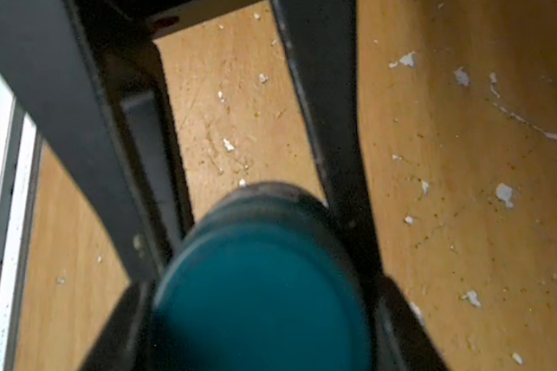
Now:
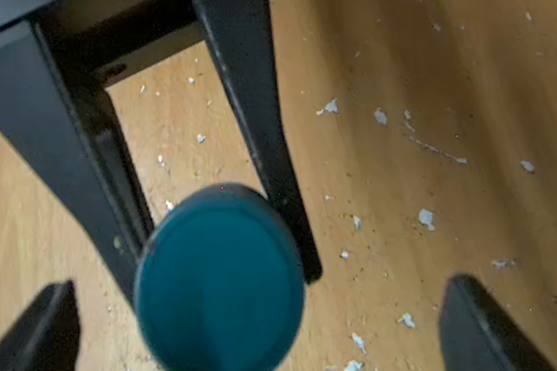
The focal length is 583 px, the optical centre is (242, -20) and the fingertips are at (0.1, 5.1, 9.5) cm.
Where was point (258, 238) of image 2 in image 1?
[311, 283]
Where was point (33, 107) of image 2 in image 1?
[49, 66]
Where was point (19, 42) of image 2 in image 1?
out of view
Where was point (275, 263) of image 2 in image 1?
[332, 316]
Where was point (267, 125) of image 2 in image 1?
[337, 123]
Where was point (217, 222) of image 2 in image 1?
[260, 258]
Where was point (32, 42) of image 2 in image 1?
out of view
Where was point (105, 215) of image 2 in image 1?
[125, 208]
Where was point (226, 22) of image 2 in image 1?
out of view
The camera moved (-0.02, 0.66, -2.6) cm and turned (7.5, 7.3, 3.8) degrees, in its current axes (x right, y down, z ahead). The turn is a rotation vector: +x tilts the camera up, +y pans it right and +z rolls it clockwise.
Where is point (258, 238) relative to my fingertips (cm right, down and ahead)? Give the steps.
Same point in image 1: (311, 283)
Lens distortion: small
Corrected for the turn = (311, 283) rotated by (-7.5, -7.3, -3.8) degrees = (263, 381)
Shift in y = 381 − 238 = 143 px
Pixels from centre = 381 − (-20) = 401 px
Depth = (focal length × move down − pixels from centre × move ahead) / shift = (583 × 0.66 − 401 × (-2.6)) / 143 = (384.78 − (-1042.6)) / 143 = 1427.38 / 143 = 10.0 cm
Right of the camera ≈ 0.3 cm
Down from the camera ≈ 4.1 cm
Offset = (right, down, depth) − fingertips = (0.3, 4.1, 10.0) − (0.1, 5.1, 9.5) = (0.2, -1.0, 0.5) cm
Between the fingers? maybe
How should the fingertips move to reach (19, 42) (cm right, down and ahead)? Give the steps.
Same point in image 1: out of view, so can't triangulate
Depth ≈ 13.3 cm
Right of the camera = (x − centre x) × depth / focal length = (19 − 242) × 13.3 / 583 = -5.1 cm
Down from the camera = (y − centre y) × depth / focal length = (42 − (-20)) × 13.3 / 583 = 1.4 cm
Offset = (right, down, depth) − fingertips = (-5.1, 1.4, 13.3) − (0.1, 5.1, 9.5) = (-5.2, -3.7, 3.8) cm
Between the fingers? no
